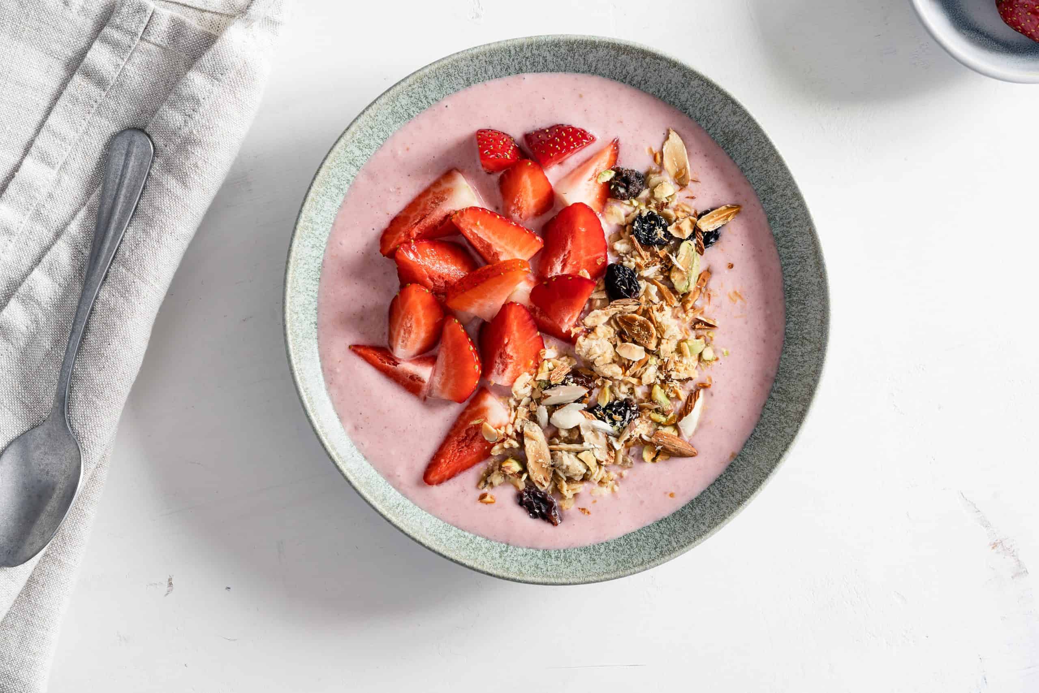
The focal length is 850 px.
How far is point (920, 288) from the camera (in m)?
0.289
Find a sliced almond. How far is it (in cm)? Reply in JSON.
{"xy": [537, 455], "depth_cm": 25.5}
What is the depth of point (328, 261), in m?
0.257
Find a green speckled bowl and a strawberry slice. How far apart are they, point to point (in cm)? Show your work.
Green speckled bowl: at (779, 219), depth ≈ 26.4 cm
Strawberry slice: at (429, 212), depth ≈ 25.4 cm
Difference in the image plane ≈ 10.7 cm
Depth difference = 26.4 - 25.4 = 1.0 cm
Total distance = √(difference in the image plane² + depth difference²) = √(10.7² + 1.0²) = 10.7 cm
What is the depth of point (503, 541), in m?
0.260
